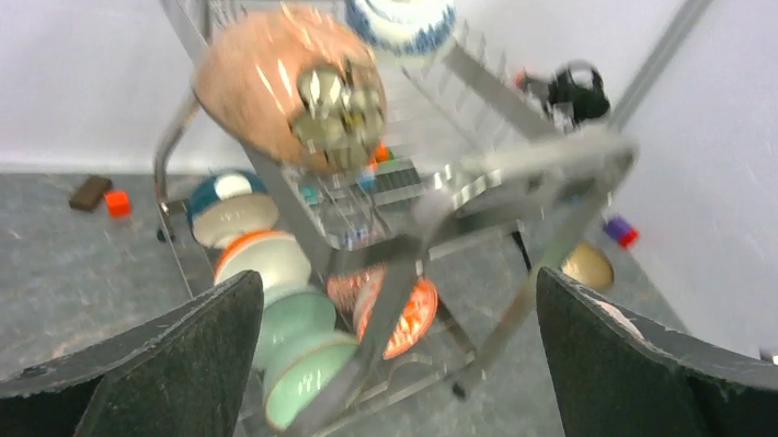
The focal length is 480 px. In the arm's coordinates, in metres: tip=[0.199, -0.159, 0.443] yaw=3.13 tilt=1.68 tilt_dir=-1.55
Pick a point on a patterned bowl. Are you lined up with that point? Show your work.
Patterned bowl: at (398, 0)
Going straight down, the gripper lands: below the image
Error right in the image ~ 0.007 m
Error up in the image ~ 0.351 m
Image right, in the arm's axes = (cos(yaw), sin(yaw)) = (cos(3.13), sin(3.13)) = (-1.000, 0.012)
Image up, in the arm's axes = (-sin(yaw), cos(yaw)) = (-0.012, -1.000)
Move = error right * image right + error up * image up = 0.007 * (-1.000, 0.012) + 0.351 * (-0.012, -1.000) = (-0.011, -0.351) m
Target = tip + move = (0.199, -0.159) + (-0.011, -0.351) = (0.188, -0.510) m
Distance to move = sqrt((-0.011)**2 + (-0.351)**2) = 0.351 m
Lined up (within 0.02 m)? 0.351 >= 0.02, so no
